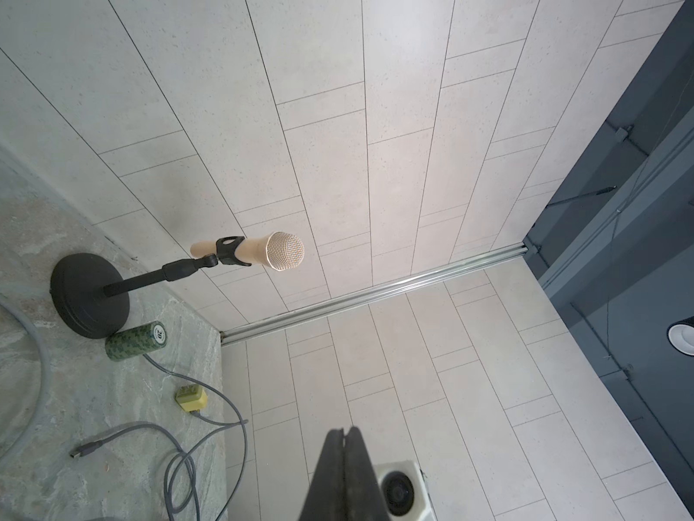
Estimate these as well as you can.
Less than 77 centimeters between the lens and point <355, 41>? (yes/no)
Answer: Yes
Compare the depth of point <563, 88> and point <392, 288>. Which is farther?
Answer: Point <392, 288>
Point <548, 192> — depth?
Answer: 73.1 centimeters
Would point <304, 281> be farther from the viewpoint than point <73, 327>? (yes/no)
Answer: Yes
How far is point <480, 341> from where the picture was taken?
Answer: 78.4 centimeters
